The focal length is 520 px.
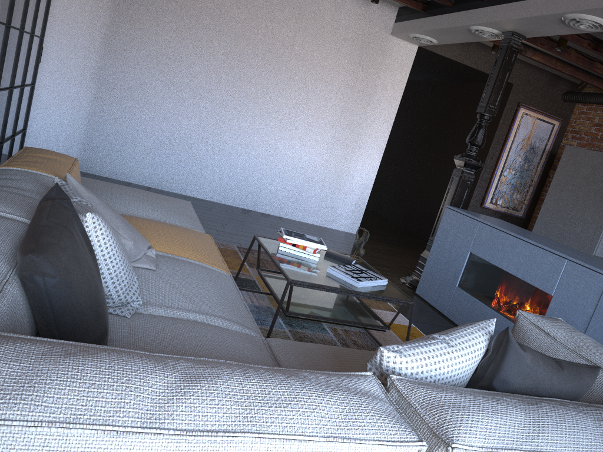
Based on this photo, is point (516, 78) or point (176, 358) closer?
point (176, 358)

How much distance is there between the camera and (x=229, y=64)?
18.6 ft

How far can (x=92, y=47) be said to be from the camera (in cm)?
522

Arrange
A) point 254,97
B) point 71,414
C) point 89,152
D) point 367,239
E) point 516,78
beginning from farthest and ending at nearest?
point 516,78
point 254,97
point 89,152
point 367,239
point 71,414

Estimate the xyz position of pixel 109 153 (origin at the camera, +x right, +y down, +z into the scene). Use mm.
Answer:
(-2037, -803, 5549)

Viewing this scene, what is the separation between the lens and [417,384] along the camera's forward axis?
1203mm

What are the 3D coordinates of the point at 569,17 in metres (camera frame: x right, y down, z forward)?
(1.91, -1.51, 3.72)

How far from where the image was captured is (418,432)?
1087mm

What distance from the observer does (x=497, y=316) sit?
3.70 metres

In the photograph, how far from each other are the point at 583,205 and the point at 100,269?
19.1 ft

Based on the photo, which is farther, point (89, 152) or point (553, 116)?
point (553, 116)

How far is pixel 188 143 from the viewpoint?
5770mm

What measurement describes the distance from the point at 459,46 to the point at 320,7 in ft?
6.10

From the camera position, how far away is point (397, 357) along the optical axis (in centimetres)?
127

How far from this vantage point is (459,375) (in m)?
1.40

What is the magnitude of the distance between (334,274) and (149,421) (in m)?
2.10

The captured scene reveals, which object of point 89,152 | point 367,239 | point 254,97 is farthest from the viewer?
point 254,97

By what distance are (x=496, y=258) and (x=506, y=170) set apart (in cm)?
370

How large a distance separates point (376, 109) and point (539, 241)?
3.14 metres

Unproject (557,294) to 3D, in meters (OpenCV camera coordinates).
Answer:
(1.61, 0.41, 3.28)

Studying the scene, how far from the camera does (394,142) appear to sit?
9366 mm

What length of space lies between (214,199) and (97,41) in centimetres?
202
